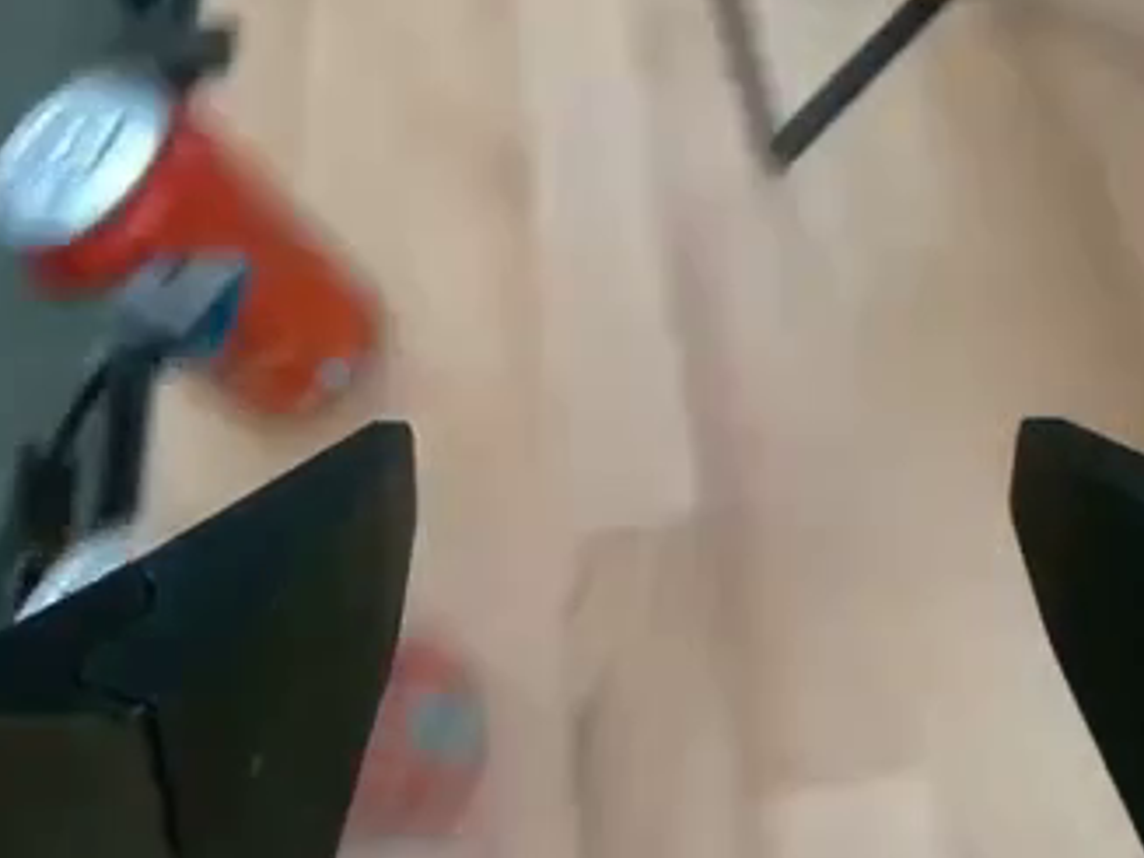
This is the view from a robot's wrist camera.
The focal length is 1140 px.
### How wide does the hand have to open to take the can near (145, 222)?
~0.055 m

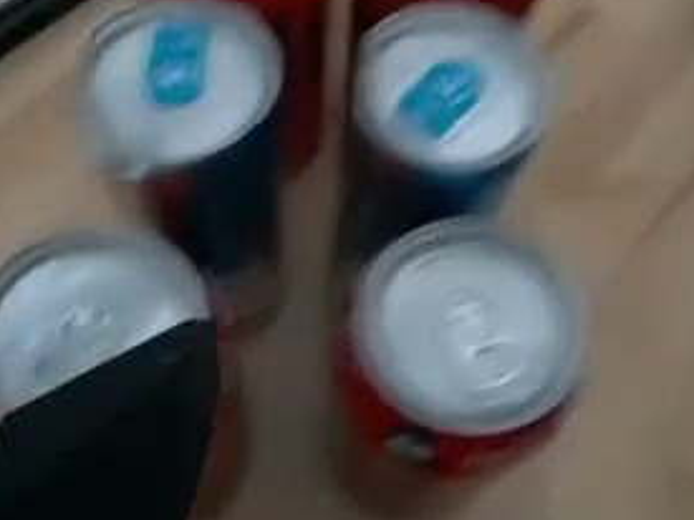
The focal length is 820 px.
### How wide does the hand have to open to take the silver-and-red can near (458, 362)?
~0.067 m

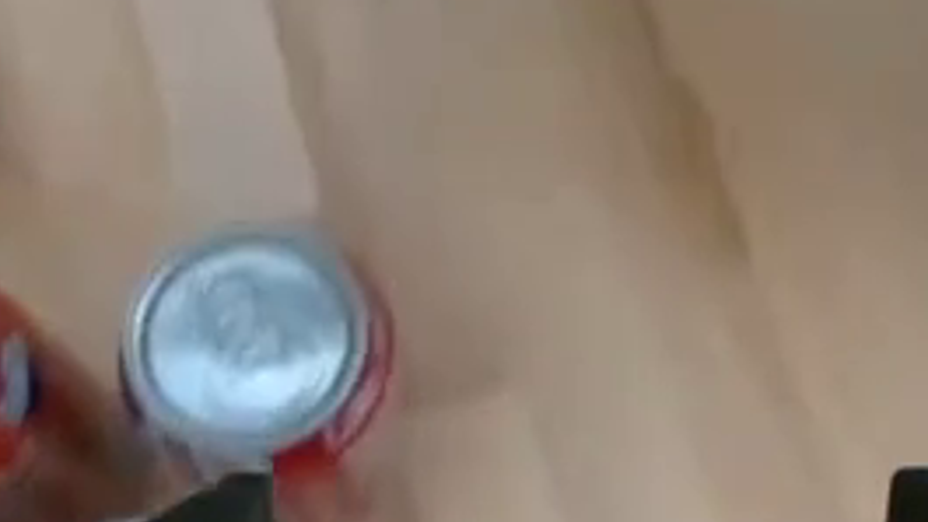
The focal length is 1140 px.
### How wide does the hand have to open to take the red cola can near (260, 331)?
~0.060 m

